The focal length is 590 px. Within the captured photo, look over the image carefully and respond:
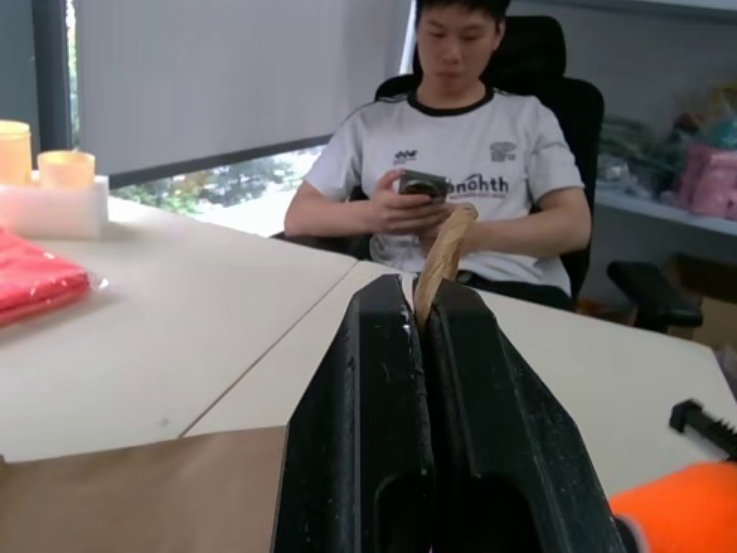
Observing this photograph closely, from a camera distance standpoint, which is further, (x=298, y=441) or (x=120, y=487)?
(x=120, y=487)

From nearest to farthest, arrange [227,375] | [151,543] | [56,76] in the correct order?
[151,543]
[227,375]
[56,76]

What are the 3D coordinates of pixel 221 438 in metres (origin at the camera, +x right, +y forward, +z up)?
(-0.093, 0.374, -0.103)

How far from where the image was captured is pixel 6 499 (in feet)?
0.936

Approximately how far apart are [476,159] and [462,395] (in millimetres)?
1074

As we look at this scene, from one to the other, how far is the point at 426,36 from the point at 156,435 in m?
0.878

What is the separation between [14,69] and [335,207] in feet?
1.882

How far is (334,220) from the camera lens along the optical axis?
3.492ft

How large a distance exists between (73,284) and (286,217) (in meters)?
0.640

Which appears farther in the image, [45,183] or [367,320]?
[45,183]

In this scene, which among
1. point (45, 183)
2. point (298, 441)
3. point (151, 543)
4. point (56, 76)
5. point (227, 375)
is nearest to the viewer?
point (298, 441)

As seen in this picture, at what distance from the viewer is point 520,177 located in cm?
111.1

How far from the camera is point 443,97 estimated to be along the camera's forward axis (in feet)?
3.595

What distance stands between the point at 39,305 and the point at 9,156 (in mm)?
221

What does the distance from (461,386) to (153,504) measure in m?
0.287

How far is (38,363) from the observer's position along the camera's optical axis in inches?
17.08

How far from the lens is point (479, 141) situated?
1.099 meters

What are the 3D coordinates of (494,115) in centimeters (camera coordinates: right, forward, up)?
(23.4, 110.7, 30.2)

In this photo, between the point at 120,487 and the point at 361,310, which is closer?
the point at 361,310

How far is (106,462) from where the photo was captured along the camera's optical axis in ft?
1.076

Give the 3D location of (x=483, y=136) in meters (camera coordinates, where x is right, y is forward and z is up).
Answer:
(0.213, 1.100, 0.261)

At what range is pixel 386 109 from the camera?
111.9cm

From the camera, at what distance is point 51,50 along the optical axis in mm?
889
